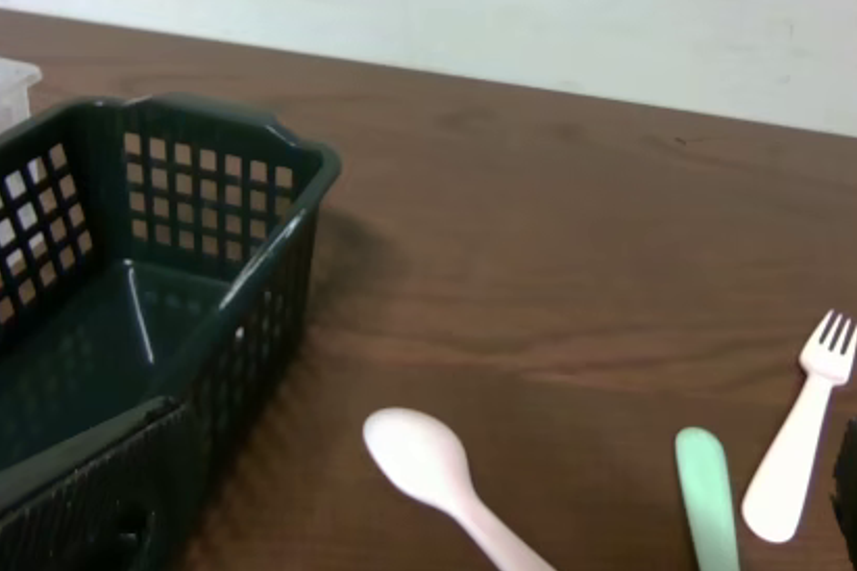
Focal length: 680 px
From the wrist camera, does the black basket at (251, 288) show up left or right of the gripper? Hmm, left.
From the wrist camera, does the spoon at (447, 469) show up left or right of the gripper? Hmm, left.
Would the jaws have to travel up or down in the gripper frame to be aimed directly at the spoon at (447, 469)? It's down.
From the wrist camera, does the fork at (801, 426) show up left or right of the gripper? Hmm, right.
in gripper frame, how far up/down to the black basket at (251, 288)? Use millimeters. Move 48 millimeters down.
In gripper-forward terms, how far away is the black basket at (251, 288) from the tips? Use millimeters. That'd be 126 millimeters.
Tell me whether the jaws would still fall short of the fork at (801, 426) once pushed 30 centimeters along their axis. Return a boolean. False
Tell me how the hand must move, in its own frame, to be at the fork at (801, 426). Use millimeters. It's 136 millimeters right, 154 millimeters down and 179 millimeters forward.
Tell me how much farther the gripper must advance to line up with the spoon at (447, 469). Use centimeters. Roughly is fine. That'd be 13 centimeters.
